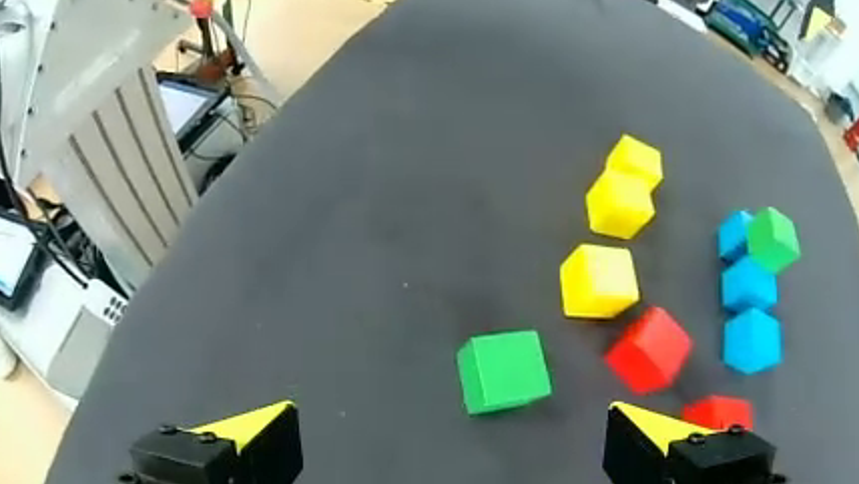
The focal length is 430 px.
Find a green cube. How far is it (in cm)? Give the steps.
Location: (502, 366)
Endpoints: (496, 334), (510, 405)
Span in pixels = √((510 − 496)² + (405 − 334)²) = 72 px
Actual span ≈ 3.0 cm
Distance = focal length × actual span / span in pixels = 430 × 3.0 / 72 = 17.9 cm
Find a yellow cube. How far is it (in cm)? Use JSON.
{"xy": [601, 280], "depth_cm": 20.7}
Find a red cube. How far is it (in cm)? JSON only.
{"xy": [653, 346], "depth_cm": 19.5}
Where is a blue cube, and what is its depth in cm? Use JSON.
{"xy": [751, 336], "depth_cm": 22.1}
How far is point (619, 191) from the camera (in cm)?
24.5
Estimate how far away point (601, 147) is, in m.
0.310
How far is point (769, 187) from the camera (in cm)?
36.6
